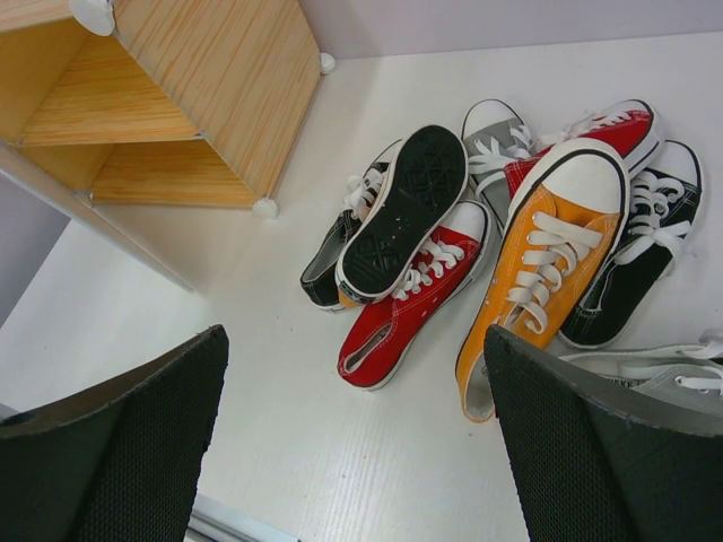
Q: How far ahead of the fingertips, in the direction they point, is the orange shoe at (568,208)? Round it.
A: ~17 cm
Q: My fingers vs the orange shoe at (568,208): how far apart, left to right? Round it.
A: Right 16 cm
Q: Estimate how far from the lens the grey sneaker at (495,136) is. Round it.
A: ~52 cm
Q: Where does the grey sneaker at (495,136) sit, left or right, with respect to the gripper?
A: Right
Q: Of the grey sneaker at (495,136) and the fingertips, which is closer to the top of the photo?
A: The grey sneaker at (495,136)
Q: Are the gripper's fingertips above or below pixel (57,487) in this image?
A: Above
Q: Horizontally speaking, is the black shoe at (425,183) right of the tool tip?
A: Yes
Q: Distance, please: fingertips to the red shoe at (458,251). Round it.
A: ~34 cm
